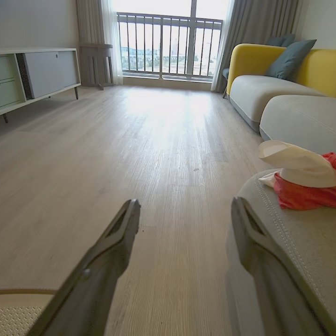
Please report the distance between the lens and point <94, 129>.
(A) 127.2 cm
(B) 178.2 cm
B
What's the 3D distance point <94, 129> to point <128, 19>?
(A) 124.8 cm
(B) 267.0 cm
B
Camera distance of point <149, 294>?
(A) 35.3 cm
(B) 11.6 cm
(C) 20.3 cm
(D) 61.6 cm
D
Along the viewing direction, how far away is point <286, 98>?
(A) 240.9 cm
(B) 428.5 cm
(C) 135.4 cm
C
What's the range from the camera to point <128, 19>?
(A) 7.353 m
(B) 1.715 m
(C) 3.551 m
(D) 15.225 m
C
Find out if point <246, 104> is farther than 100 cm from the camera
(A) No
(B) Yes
B
